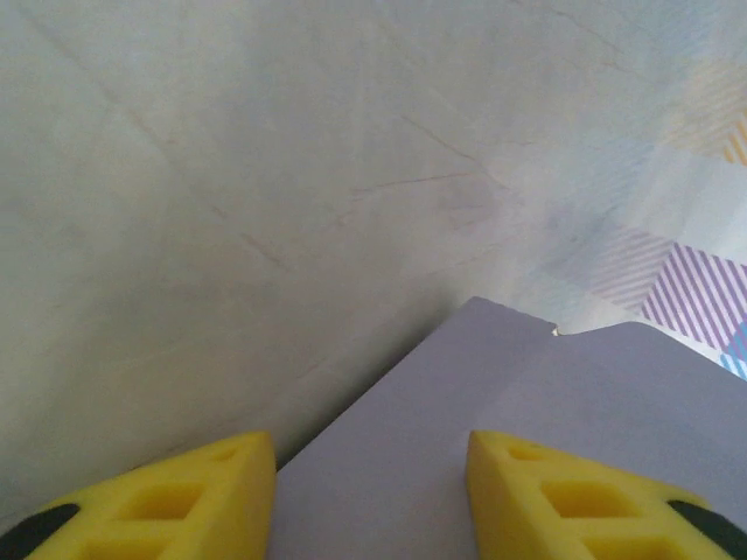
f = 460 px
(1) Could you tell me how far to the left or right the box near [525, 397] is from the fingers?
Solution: 3.8 cm to the right
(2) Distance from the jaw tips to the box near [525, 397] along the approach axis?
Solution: About 1.9 cm
